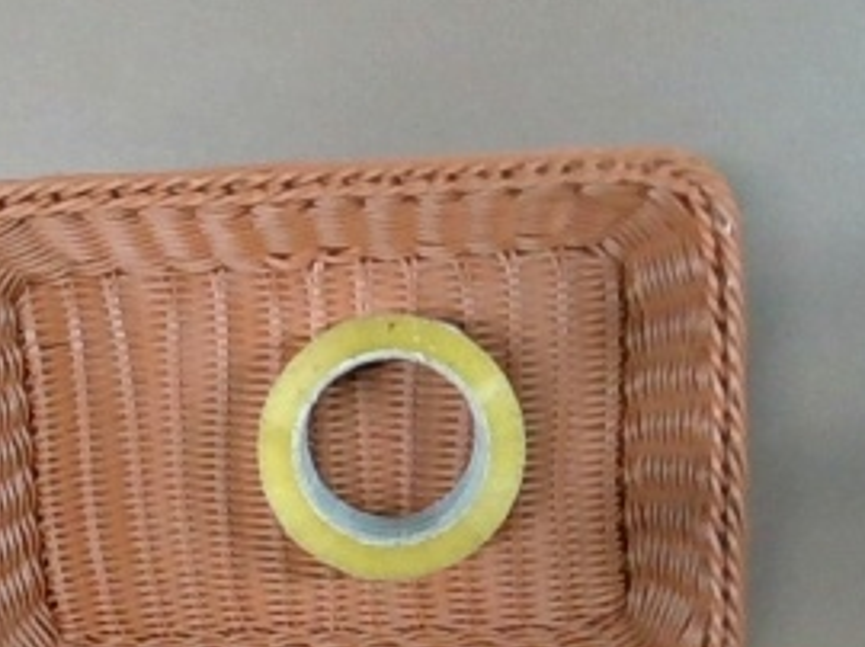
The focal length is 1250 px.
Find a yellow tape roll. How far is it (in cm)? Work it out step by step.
Pixel: (370, 546)
Edges: (257, 446), (523, 446)
Size in the image = 523 - 257 = 266 px
True size ≈ 11.3 cm
Depth = focal length × true size / size in the image = 1250 × 11.3 / 266 = 53.1 cm
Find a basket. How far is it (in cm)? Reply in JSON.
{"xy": [107, 328], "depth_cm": 57.4}
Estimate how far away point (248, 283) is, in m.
0.567
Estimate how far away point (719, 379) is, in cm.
50.5
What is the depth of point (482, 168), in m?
0.499
